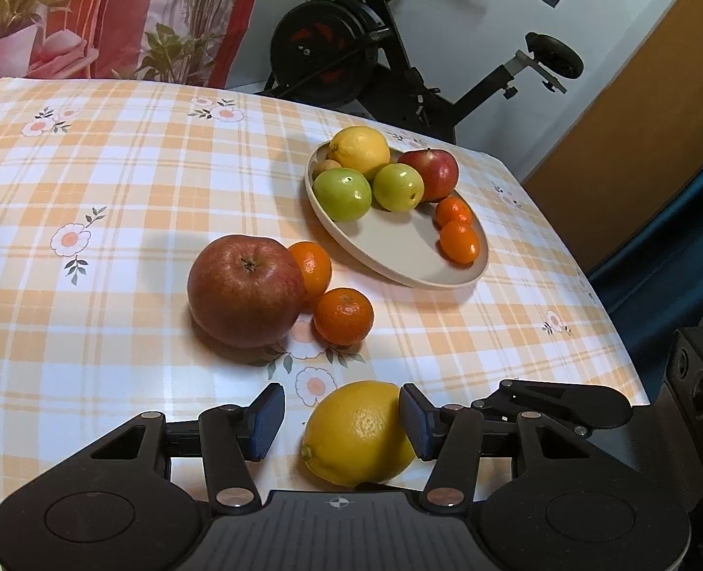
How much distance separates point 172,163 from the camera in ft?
0.88

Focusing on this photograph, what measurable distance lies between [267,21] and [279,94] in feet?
1.14

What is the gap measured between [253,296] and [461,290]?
0.712 feet

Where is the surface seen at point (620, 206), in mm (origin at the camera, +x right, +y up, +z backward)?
(693, 215, -712)

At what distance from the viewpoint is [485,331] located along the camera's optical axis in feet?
1.01

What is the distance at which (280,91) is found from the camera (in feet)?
4.33

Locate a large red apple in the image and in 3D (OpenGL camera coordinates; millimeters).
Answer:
[245, 289], at (-51, -2, -169)

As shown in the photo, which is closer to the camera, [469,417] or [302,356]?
[469,417]

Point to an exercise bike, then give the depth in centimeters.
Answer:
(347,46), 108.1 centimeters

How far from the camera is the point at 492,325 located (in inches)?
12.44

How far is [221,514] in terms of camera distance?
5.2 cm

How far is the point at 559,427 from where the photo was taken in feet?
0.27

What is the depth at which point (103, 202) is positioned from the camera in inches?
8.48

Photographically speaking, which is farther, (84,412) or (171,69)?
(171,69)

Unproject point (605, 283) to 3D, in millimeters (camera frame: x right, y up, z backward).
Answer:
(719, 19, -827)

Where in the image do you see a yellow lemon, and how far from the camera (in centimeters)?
[357, 432], 14.2 centimeters

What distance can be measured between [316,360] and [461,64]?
4.699 ft

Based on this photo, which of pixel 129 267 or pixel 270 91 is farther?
pixel 270 91

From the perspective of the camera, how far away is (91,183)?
0.719ft

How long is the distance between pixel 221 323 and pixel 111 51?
66.2cm

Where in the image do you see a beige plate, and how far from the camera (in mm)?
(395, 252), 309 mm
